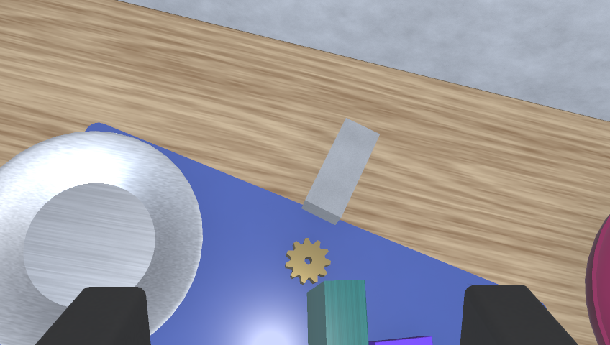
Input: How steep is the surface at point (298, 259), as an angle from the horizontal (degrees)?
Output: About 0 deg.
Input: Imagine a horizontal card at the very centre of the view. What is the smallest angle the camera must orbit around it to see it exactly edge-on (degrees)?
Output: About 71 deg.
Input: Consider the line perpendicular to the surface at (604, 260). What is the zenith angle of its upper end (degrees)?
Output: About 36 deg.
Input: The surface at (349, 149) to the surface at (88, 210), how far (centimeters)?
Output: About 19.0 cm.
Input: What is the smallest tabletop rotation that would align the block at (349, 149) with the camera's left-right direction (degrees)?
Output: About 64 deg.
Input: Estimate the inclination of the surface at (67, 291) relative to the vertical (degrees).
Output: About 90 deg.
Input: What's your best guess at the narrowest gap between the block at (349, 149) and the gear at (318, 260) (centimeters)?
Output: About 1.9 cm.
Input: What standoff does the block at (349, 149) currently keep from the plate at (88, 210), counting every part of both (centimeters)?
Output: About 7.2 cm.
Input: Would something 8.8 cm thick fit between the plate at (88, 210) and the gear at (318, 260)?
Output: No.
